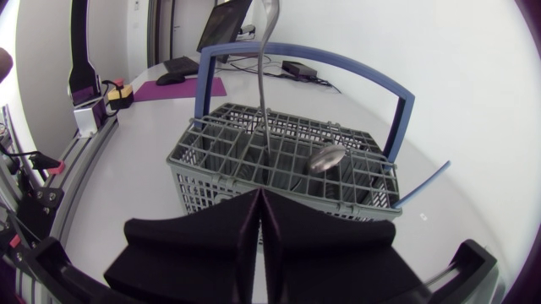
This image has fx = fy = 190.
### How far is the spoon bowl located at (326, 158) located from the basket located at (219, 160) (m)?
Around 0.090 m.

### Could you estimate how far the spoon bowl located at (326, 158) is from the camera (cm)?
About 14.9 cm from the camera.

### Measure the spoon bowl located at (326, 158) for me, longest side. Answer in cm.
Around 3.5 cm, longest side.

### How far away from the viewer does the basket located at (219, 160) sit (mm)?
It's about 163 mm away.

